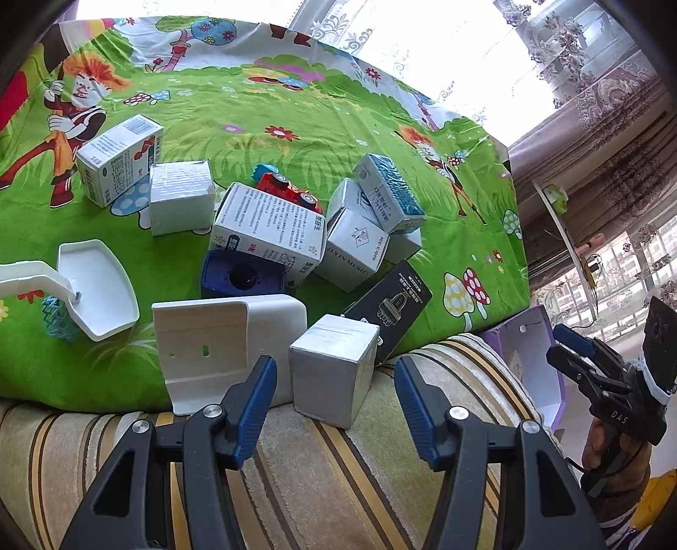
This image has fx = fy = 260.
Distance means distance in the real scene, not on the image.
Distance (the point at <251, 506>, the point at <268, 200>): 0.165 meters
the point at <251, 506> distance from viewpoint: 0.077 meters
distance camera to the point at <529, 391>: 0.456 meters
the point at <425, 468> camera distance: 0.106 meters
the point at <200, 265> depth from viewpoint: 0.158 meters
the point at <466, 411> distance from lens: 0.072 meters
